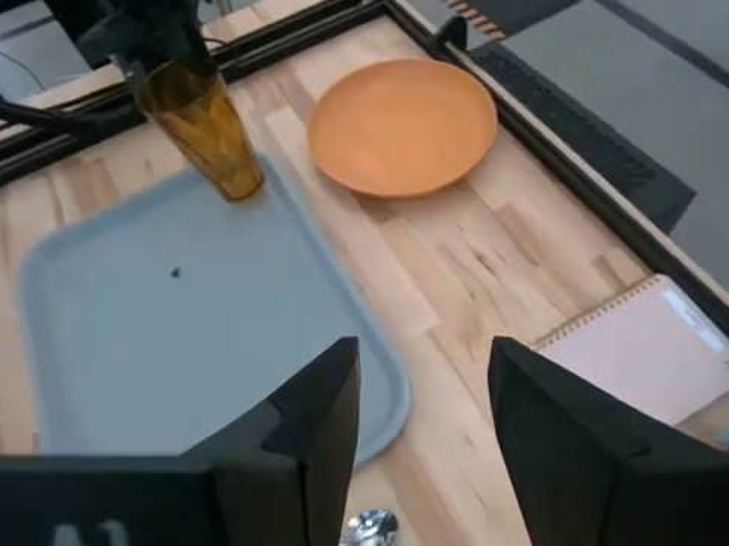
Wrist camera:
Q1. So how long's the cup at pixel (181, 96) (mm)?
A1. 170 mm

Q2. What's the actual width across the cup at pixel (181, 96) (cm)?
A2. 7 cm

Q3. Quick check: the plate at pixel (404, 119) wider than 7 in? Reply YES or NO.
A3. YES

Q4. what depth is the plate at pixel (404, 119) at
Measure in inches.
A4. 27 in

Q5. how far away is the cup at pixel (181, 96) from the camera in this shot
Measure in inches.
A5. 21 in

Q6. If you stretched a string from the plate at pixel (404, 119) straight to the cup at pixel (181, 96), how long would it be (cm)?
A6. 30 cm

